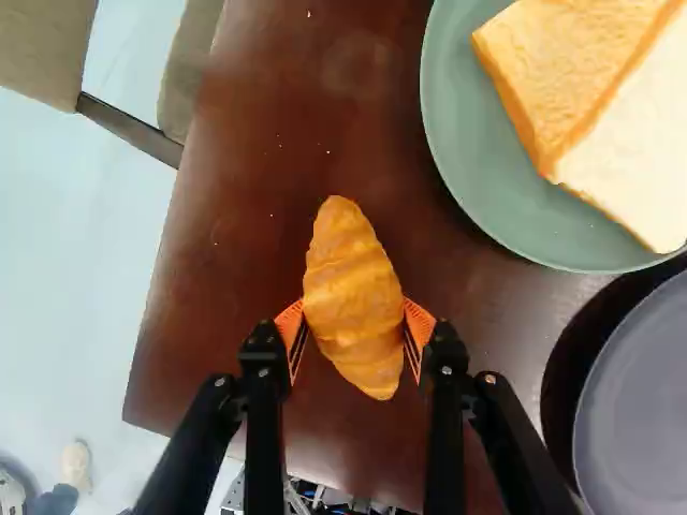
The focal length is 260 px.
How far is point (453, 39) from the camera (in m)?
0.167
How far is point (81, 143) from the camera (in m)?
0.915
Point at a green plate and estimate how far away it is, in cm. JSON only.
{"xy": [535, 219], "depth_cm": 18.4}
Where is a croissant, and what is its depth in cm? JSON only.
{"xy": [351, 287], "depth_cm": 15.1}
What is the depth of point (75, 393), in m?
1.038
